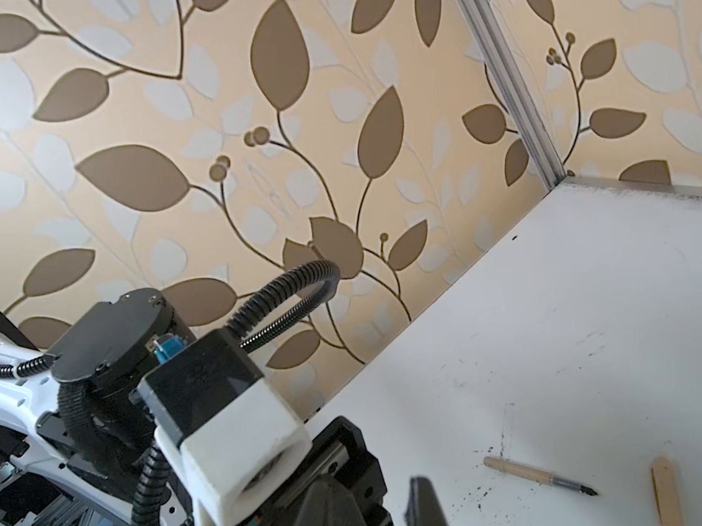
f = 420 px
Find the distance between the surface at column 306, row 128 and the camera.
(1) 721 mm (2) 2498 mm (3) 1342 mm
1
Which of the surface at column 407, row 171 and the surface at column 547, row 39 is the camera farther from?
(1) the surface at column 547, row 39 (2) the surface at column 407, row 171
2
Depth of the surface at column 346, row 36 from the viewer?
(1) 707 mm (2) 1549 mm (3) 323 mm (4) 3393 mm
1
What's the 3D distance the surface at column 346, row 36 to the surface at column 407, row 171?
(1) 342 mm (2) 168 mm (3) 488 mm (4) 240 mm
4
Give the 3D distance separating the surface at column 577, row 192 and the surface at column 578, row 87.
(1) 172 mm (2) 95 mm
1
